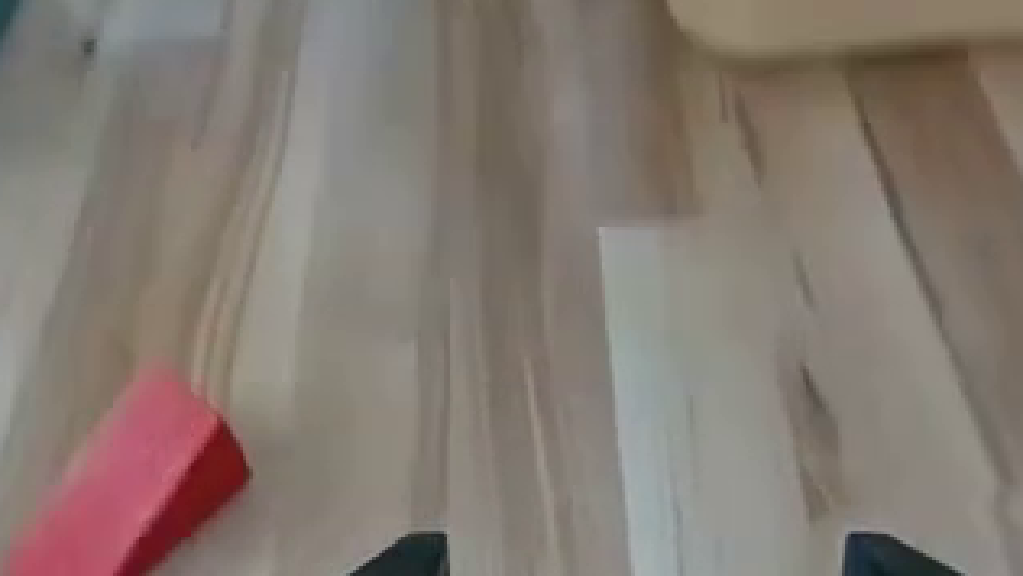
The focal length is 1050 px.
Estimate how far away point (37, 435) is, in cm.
28.5
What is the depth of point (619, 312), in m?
0.299
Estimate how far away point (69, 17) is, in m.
0.400
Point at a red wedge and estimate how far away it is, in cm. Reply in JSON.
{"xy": [127, 499], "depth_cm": 25.3}
